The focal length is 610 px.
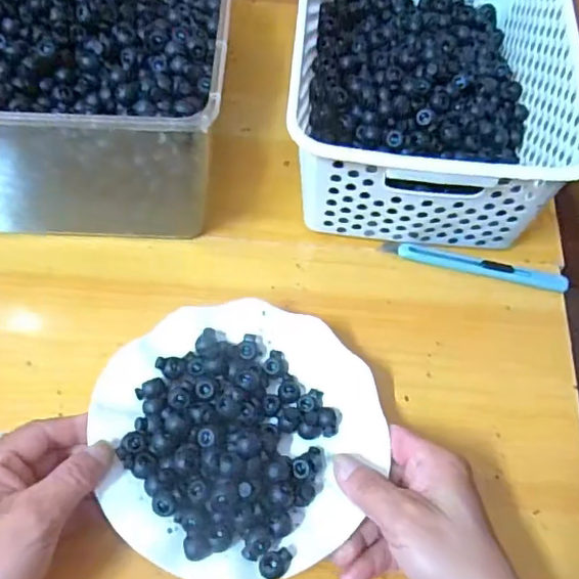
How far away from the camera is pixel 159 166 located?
0.45 meters

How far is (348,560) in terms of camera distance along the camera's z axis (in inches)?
13.61

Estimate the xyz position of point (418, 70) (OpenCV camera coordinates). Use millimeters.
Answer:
(103, -173, 497)

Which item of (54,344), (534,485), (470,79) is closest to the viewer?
(534,485)

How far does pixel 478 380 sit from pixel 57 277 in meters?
0.34

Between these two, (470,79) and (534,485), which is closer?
(534,485)

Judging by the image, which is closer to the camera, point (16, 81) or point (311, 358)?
point (311, 358)

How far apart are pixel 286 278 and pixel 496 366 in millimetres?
175

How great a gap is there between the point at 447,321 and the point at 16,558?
0.33 meters

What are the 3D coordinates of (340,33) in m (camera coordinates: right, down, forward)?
(0.045, -0.222, 0.552)

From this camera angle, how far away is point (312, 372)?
42.0 centimetres

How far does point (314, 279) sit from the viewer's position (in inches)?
19.11

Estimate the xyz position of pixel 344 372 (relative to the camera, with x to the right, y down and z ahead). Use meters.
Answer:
(0.038, 0.058, 0.415)

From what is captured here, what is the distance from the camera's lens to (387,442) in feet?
1.26

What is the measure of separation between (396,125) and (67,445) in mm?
329

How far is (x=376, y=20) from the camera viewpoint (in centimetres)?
56.7

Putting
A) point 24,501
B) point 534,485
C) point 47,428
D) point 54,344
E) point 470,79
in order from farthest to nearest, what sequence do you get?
point 470,79
point 54,344
point 534,485
point 47,428
point 24,501

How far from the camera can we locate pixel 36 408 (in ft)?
1.39

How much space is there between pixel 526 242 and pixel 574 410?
0.15 meters

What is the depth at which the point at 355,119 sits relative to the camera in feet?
1.60

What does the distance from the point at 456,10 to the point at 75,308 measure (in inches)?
17.51

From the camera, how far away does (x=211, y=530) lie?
344 millimetres

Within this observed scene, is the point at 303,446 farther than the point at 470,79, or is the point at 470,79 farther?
the point at 470,79
